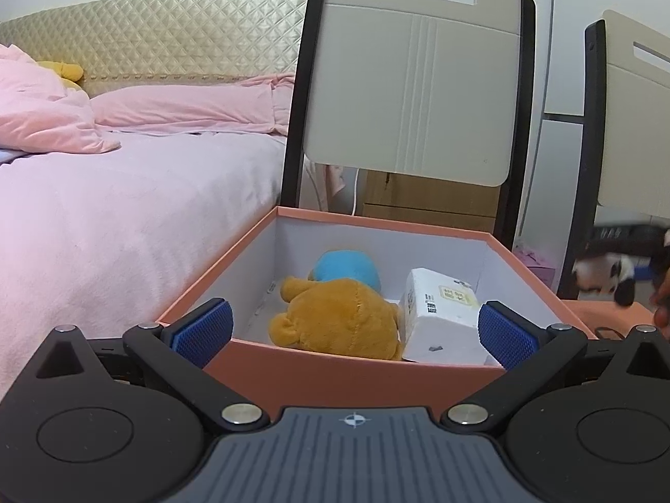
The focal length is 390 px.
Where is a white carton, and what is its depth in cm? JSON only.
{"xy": [440, 313], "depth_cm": 36.9}
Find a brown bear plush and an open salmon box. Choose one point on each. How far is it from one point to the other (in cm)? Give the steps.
Brown bear plush: pixel (338, 318), depth ≈ 34.2 cm
Open salmon box: pixel (353, 372), depth ≈ 20.0 cm
Difference across the image ≈ 1.7 cm
Depth difference = 34.2 - 20.0 = 14.2 cm
Total distance = sqrt(difference across the image^2 + depth difference^2) = sqrt(1.7^2 + 14.2^2) = 14.3 cm
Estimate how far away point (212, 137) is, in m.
0.737
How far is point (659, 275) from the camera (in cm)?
25.6
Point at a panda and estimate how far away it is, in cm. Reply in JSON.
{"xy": [607, 272], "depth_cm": 29.9}
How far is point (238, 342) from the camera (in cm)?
19.5
